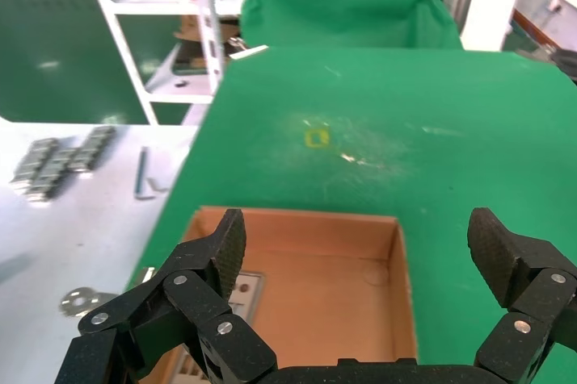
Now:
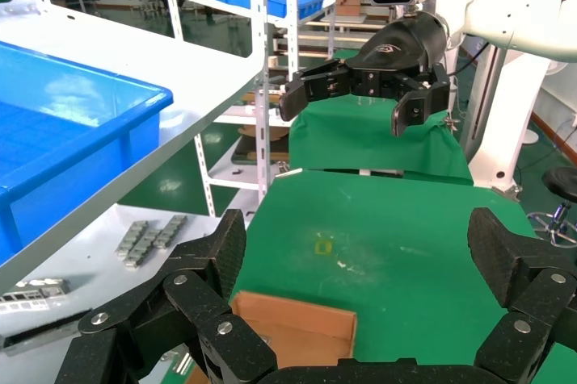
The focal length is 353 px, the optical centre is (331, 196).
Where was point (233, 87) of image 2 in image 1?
out of view
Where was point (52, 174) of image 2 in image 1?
out of view
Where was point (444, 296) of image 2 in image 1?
[499, 184]
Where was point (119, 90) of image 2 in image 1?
out of view
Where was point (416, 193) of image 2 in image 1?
[425, 63]
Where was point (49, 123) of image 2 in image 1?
out of view
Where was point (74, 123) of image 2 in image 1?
out of view
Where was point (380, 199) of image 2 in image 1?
[380, 73]
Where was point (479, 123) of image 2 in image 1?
[463, 1]
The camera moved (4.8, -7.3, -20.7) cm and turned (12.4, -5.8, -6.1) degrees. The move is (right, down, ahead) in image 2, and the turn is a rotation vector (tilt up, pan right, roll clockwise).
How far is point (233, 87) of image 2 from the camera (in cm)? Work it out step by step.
In image 1: out of view, so can't triangulate
Depth ~ 61.8 cm
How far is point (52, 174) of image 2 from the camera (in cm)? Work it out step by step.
In image 1: out of view, so can't triangulate
Depth ~ 25.8 cm
